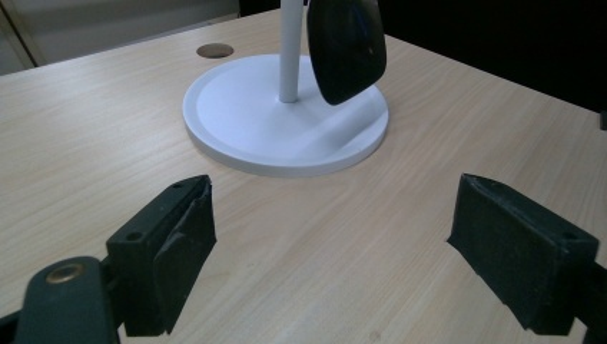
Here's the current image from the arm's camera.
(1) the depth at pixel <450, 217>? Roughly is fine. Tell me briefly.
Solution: Close to 9 in.
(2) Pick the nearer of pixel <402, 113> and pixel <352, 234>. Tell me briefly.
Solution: Pixel <352, 234>, by the look of it.
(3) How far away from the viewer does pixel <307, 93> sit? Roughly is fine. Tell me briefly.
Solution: 13 in or so.
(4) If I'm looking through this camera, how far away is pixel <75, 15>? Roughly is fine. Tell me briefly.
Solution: Approximately 46 in.
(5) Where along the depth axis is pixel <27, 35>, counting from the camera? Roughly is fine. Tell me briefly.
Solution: Somewhere near 43 in.
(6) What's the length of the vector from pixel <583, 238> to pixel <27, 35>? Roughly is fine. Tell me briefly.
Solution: 61 in or so.
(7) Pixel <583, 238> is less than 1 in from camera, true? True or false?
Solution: False
